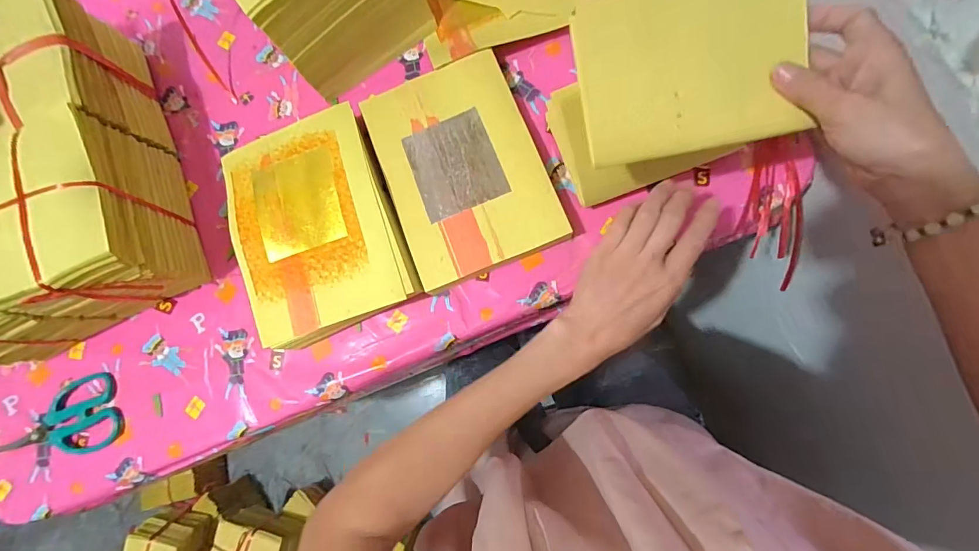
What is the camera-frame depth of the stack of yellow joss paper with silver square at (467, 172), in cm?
46.5
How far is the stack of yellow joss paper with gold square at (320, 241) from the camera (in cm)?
46.6
